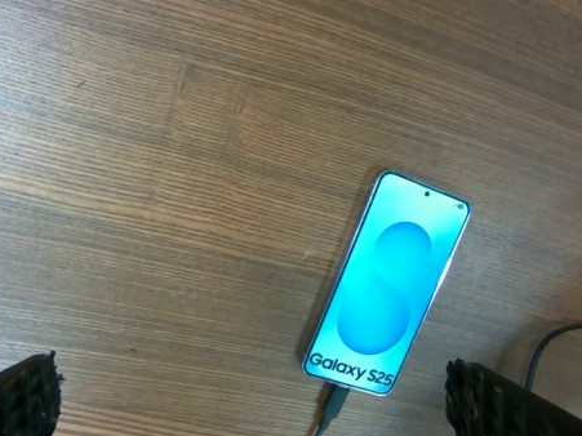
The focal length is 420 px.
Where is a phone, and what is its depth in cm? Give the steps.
Position in the image: (413, 218)
Endpoints: (345, 386), (428, 186)
Size in the image = √((428 − 345)² + (386 − 186)²) = 217 px
Actual size ≈ 14.6 cm
Distance = focal length × actual size / size in the image = 420 × 14.6 / 217 = 28.3 cm
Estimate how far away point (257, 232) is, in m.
0.267
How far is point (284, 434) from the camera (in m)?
0.298
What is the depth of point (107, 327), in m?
0.262
